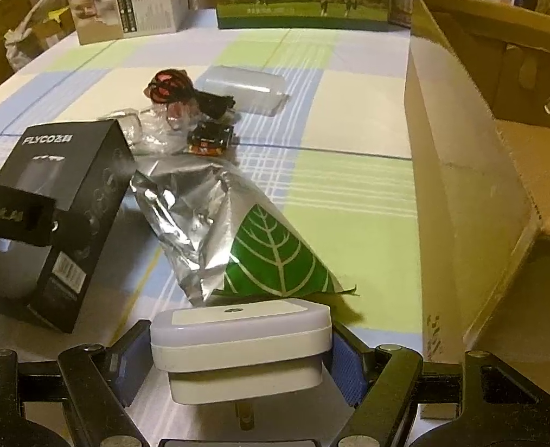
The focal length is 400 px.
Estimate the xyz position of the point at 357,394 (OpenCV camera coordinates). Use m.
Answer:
(0.022, 0.044, 0.098)

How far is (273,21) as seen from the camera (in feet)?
1.923

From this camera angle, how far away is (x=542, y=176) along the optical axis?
32.0 cm

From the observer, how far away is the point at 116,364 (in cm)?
9.5

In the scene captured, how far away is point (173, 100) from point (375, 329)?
25.2 cm

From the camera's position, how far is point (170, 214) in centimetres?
26.0

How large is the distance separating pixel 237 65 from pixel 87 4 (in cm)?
31.5

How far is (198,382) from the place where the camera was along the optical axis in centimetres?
11.2

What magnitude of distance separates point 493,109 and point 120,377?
1.420 ft

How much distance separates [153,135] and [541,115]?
0.406m

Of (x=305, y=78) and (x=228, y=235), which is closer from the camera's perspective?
(x=228, y=235)

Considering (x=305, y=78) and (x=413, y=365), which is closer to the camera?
(x=413, y=365)

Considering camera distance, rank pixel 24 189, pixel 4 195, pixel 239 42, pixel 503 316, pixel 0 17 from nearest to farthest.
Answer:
pixel 503 316, pixel 4 195, pixel 24 189, pixel 239 42, pixel 0 17

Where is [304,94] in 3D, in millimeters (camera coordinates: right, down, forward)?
(33, -139, 425)

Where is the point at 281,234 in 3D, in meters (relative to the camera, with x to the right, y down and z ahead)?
(0.003, 0.006, 0.226)

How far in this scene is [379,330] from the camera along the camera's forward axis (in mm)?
218

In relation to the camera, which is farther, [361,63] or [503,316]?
[361,63]

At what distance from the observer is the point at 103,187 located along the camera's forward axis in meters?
0.241

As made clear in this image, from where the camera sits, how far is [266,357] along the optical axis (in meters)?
0.113

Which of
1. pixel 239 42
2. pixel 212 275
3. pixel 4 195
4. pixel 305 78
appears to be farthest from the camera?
pixel 239 42

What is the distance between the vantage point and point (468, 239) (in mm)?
149

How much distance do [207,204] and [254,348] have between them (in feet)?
0.471

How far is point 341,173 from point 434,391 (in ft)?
0.828
